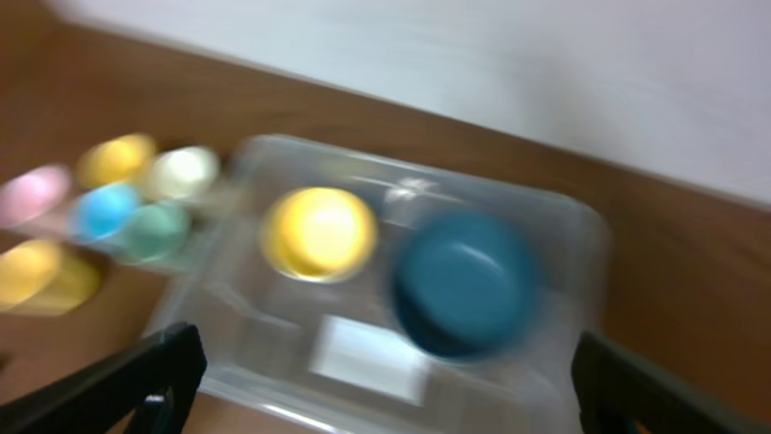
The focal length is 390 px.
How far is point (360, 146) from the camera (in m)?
0.619
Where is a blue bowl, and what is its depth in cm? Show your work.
Location: (466, 276)
Endpoints: (456, 359), (477, 212)
Size in pixels = sqrt((477 - 456)**2 + (359 - 212)**2) = 148 px
Physical size ~ 16.1 cm
Distance from the camera = focal length * physical size / size in pixels = 390 * 16.1 / 148 = 42.4 cm
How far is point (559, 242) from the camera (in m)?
0.524
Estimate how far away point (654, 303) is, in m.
0.481
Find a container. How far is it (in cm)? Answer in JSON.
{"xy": [317, 362], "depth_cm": 47.8}
